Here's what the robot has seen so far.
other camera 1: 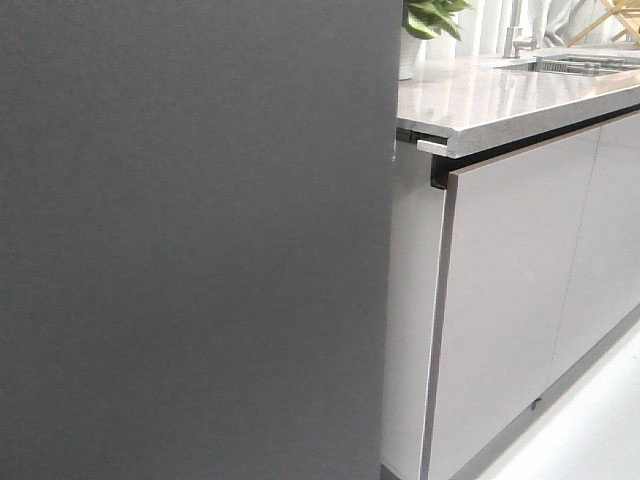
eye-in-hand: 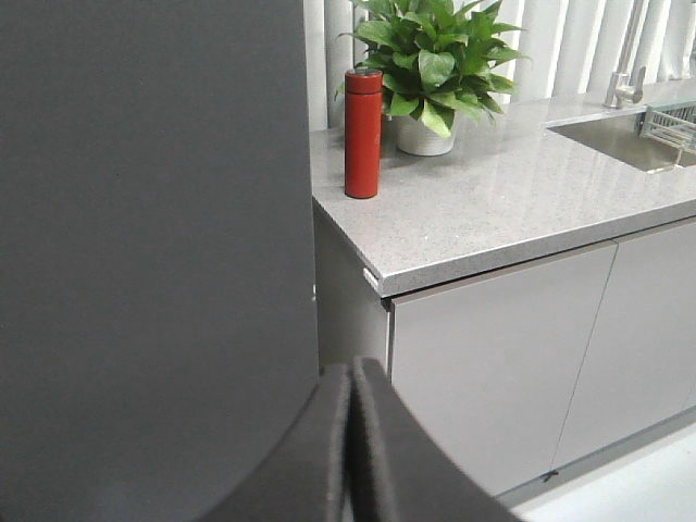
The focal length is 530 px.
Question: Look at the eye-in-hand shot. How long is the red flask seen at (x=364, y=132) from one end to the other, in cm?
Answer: Estimated 22.7 cm.

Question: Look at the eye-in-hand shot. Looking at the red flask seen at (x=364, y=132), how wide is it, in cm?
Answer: It's about 6.3 cm across.

